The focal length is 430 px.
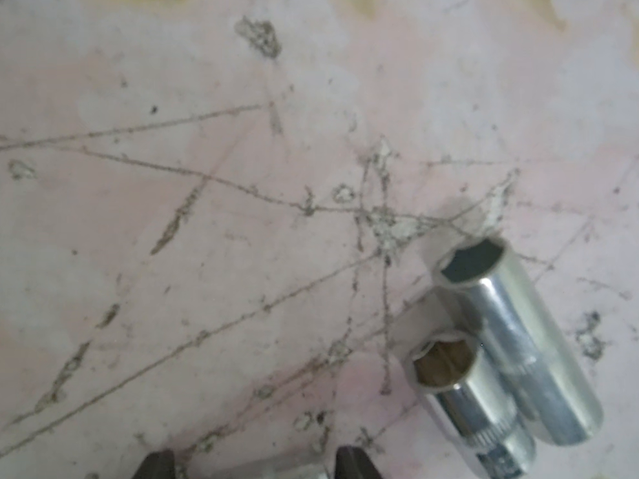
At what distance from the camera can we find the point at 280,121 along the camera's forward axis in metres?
0.092

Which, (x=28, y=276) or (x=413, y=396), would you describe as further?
(x=413, y=396)

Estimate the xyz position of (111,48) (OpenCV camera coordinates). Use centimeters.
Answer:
(-4.1, -3.5, 7.8)

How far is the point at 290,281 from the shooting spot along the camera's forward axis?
3.85 inches

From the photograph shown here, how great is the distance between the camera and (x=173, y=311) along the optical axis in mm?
90

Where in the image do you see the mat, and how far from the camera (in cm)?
(114, 254), 8.4 cm

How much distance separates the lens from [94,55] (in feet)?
0.254

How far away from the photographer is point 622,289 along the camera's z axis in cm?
12.9

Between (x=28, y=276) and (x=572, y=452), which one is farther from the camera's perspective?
(x=572, y=452)

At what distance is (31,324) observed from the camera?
81 mm

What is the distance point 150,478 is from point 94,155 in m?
0.060

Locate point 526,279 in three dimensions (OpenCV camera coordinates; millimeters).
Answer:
(43, 8, 101)

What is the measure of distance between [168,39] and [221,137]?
21mm

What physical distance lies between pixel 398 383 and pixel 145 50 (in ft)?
0.299

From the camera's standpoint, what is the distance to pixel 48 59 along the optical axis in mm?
75

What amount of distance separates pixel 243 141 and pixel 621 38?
0.096 meters

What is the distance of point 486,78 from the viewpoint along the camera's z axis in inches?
4.18

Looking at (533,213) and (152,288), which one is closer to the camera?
(152,288)
